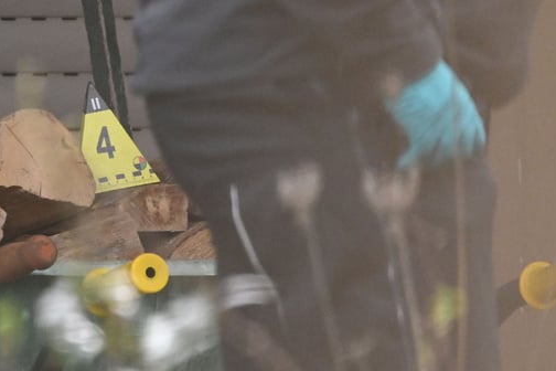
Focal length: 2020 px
(1) Find the real distance, not the image one, between the surface at (274, 138) and the blue latex glove at pixel (437, 119). Answer in m.
Solution: 0.22
(2) Less than 2 m from the camera: is that where the surface at (274, 138) is? Reply YES or NO.
Solution: NO
(3) Camera distance of the blue latex glove at pixel (437, 119) (m)?
Solution: 2.62
(4) dist the surface at (437, 146) to the surface at (322, 7) (m)?
Solution: 0.25
(5) Is the surface at (322, 7) less than 6 m out from the lens? Reply YES or NO.
Solution: YES
(6) I'd like the distance from the camera to the surface at (300, 22). Answer in m.
Solution: 2.56
(7) Tell me the distance from the viewpoint to the surface at (437, 146). Answer in m.
Solution: 2.63
